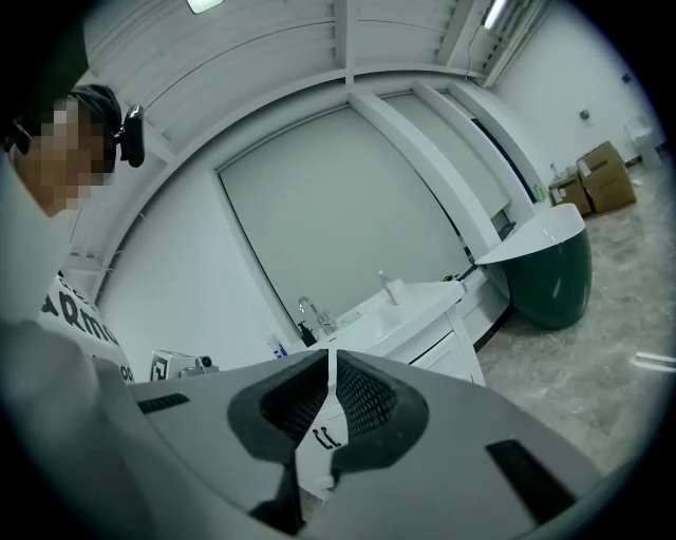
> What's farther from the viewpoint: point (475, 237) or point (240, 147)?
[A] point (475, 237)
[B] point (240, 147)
[B] point (240, 147)
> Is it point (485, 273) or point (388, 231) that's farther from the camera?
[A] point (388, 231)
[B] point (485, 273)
[A] point (388, 231)
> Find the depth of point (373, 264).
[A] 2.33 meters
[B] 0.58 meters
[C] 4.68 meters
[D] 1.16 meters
[D] 1.16 meters
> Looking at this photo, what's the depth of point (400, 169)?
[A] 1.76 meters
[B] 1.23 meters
[B] 1.23 meters
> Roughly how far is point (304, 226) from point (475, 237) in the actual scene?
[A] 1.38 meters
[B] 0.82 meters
[A] 1.38 meters
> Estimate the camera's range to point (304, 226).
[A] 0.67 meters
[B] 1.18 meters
[B] 1.18 meters
